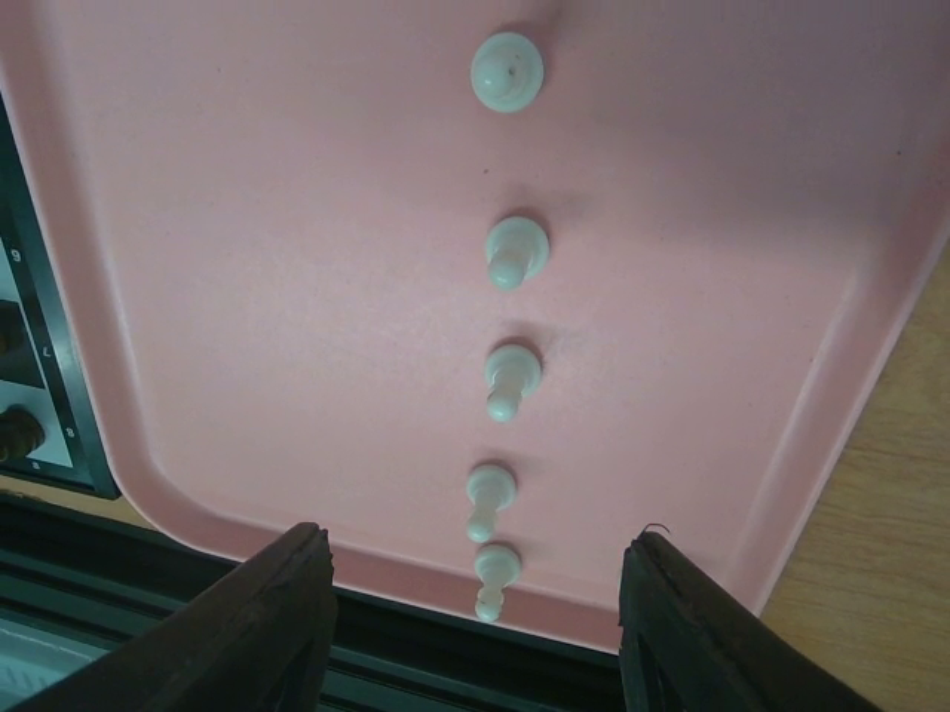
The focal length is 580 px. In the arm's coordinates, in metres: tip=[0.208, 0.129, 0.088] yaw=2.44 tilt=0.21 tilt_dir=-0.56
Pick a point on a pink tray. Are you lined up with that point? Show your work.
Pink tray: pixel (272, 184)
Going straight down, the gripper lands at: (539, 359)
Error right in the picture ≈ -0.074 m
Error up in the picture ≈ 0.044 m
Picture right, in the arm's axes = (cos(yaw), sin(yaw)) = (cos(2.44), sin(2.44)) = (-0.764, 0.645)
Picture up, in the arm's axes = (-sin(yaw), cos(yaw)) = (-0.645, -0.764)
Move = error right × picture right + error up × picture up = -0.074 × (-0.764, 0.645) + 0.044 × (-0.645, -0.764) = (0.028, -0.081) m
Goal = tip + move = (0.208, 0.129) + (0.028, -0.081) = (0.236, 0.048) m
Length of the move = √(0.028² + (-0.081)²) = 0.086 m
Lined up (within 0.02 m)? 0.086 ≥ 0.02, so no
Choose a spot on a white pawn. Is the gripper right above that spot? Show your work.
White pawn: pixel (493, 490)
Going straight down, the gripper lands at: (539, 359)
Error right in the picture ≈ -0.012 m
Error up in the picture ≈ -0.045 m
Picture right, in the arm's axes = (cos(yaw), sin(yaw)) = (cos(2.44), sin(2.44)) = (-0.764, 0.645)
Picture up, in the arm's axes = (-sin(yaw), cos(yaw)) = (-0.645, -0.764)
Move = error right × picture right + error up × picture up = -0.012 × (-0.764, 0.645) + (-0.045) × (-0.645, -0.764) = (0.038, 0.027) m
Goal = tip + move = (0.208, 0.129) + (0.038, 0.027) = (0.246, 0.156) m
Length of the move = √(0.038² + 0.027²) = 0.047 m
Lined up (within 0.02 m)? 0.047 ≥ 0.02, so no
